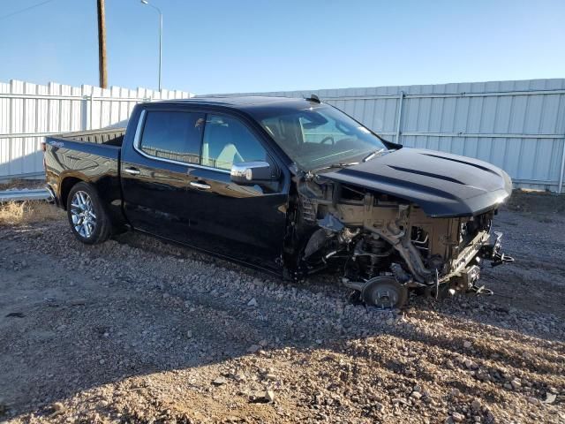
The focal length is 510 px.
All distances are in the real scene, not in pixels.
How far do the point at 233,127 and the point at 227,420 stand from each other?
114 inches

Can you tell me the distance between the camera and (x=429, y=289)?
4.15 meters

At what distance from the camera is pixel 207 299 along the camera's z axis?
4.91 meters

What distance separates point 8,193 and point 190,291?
6.13 meters

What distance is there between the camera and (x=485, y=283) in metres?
5.26

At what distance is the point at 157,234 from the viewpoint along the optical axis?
5.75 m

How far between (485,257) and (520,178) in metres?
9.22

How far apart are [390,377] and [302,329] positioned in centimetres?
101

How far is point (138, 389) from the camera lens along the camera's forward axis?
10.7 feet

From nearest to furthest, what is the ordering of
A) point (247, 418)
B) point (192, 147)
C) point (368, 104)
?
point (247, 418) → point (192, 147) → point (368, 104)

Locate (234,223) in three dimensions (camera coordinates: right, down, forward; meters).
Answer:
(-0.46, 0.11, 4.89)

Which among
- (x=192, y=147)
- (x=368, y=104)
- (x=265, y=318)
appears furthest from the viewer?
(x=368, y=104)

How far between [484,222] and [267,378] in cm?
250

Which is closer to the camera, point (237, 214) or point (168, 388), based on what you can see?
point (168, 388)

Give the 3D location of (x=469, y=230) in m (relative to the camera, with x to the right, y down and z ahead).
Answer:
(1.65, 0.16, 4.51)

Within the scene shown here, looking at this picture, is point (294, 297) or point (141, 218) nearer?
point (294, 297)

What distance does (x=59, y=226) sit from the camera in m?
7.61

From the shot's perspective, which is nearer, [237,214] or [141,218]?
[237,214]

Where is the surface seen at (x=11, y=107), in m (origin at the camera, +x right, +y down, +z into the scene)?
(-7.15, -2.76, 13.44)

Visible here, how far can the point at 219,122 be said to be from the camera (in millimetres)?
5105

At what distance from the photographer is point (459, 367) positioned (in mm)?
3506

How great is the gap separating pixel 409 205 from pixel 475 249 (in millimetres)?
1087

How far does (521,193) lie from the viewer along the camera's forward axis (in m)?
12.5
